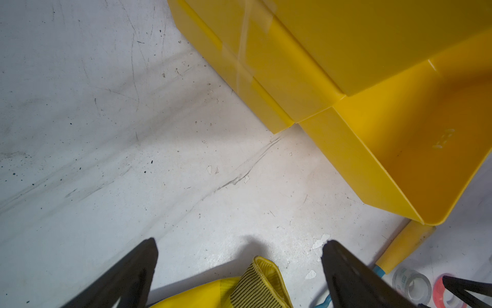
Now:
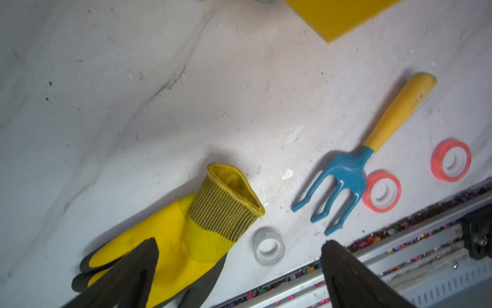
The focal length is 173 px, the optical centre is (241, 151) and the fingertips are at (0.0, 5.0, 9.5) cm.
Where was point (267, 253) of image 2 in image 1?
out of view
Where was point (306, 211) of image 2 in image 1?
out of view
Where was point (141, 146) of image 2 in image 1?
[200, 223]
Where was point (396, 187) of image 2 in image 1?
out of view
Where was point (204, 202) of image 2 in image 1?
[246, 291]
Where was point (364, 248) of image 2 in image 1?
out of view
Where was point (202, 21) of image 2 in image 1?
[269, 144]
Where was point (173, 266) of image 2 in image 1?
out of view
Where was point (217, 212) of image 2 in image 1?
[255, 304]
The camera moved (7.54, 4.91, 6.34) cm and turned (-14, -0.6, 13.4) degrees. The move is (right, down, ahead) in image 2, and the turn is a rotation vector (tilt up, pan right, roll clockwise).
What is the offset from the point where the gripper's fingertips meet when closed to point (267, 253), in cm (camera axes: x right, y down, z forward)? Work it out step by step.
In image 1: out of view, so can't triangulate
Estimated depth: about 23.5 cm
Right of the camera: about 3.5 cm
Down from the camera: about 13.0 cm
Offset = (right, down, depth) - fingertips = (3.5, 13.0, 23.5) - (0.0, 5.0, 9.5) = (3.5, 8.0, 14.0) cm
Between the fingers? no
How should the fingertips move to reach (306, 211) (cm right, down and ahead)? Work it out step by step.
In image 1: out of view, so can't triangulate
Estimated depth: about 23.2 cm
Right of the camera: about 8.6 cm
Down from the camera: about 7.5 cm
Offset = (right, down, depth) - fingertips = (8.6, 7.5, 23.2) - (0.0, 5.0, 9.5) = (8.6, 2.5, 13.7) cm
Between the fingers? no
